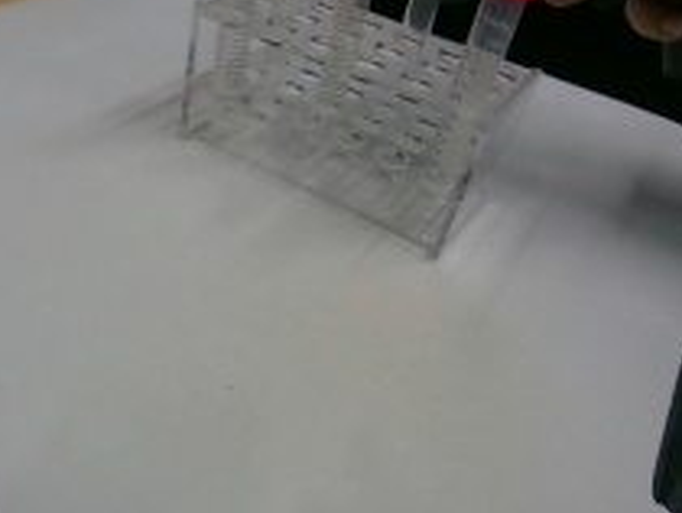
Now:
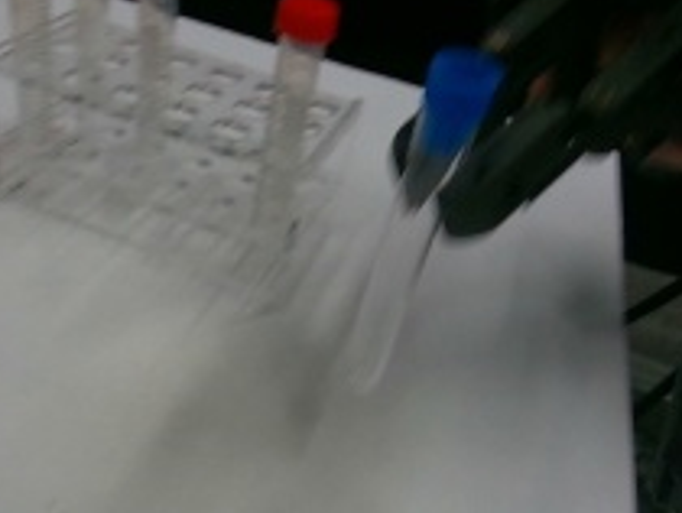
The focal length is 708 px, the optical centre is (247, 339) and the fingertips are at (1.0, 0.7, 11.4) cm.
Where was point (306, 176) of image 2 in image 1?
[484, 132]
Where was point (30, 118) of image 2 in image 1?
[226, 63]
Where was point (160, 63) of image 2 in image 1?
[352, 23]
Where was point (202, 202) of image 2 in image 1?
[378, 151]
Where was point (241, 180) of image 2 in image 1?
[418, 133]
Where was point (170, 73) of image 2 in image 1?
[360, 32]
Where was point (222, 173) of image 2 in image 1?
[400, 126]
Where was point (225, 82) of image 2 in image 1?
[411, 45]
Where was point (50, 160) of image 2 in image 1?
[237, 104]
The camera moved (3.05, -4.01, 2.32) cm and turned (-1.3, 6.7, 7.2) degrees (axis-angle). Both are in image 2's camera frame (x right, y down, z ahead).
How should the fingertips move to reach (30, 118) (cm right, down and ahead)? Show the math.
Match in image 1: (226, 63)
Lens distortion: small
With the camera's turn undone = (226, 63) rotated by (1.3, -6.7, -7.2) degrees = (106, 51)
Shift in x = 106 - 30 = 76 px
Pixels from centre = 106 - 247 = -141 px
Depth = (focal length * move right - pixels from centre * move ahead) / shift = (708 * 3.05 - (-141) * 2.32) / 76 = (2159.4 - (-327.12)) / 76 = 2486.52 / 76 = 32.7 cm
Right of the camera = (x - centre x) * depth / focal length = (30 - 247) * 32.7 / 708 = -10.0 cm
Down from the camera = (y - centre y) * depth / focal length = (118 - 339) * 32.7 / 708 = -10.2 cm
From the fingertips = (right, down, depth) - fingertips = (-10.0, -10.2, 32.7) - (1.0, 0.7, 11.4) = (-11.0, -10.9, 21.3) cm
Between the fingers? no
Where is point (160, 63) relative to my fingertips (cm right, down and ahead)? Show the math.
Match in image 1: (352, 23)
Lens distortion: small
With the camera's turn undone = (352, 23) rotated by (1.3, -6.7, -7.2) degrees = (228, 0)
Shift in x = 228 - 160 = 68 px
Pixels from centre = 228 - 247 = -19 px
Depth = (focal length * move right - pixels from centre * move ahead) / shift = (708 * 3.05 - (-19) * 2.32) / 68 = (2159.4 - (-44.08)) / 68 = 2203.48 / 68 = 32.4 cm
Right of the camera = (x - centre x) * depth / focal length = (160 - 247) * 32.4 / 708 = -4.0 cm
Down from the camera = (y - centre y) * depth / focal length = (63 - 339) * 32.4 / 708 = -12.6 cm
From the fingertips = (right, down, depth) - fingertips = (-4.0, -12.6, 32.4) - (1.0, 0.7, 11.4) = (-5.0, -13.3, 21.0) cm
Between the fingers? no
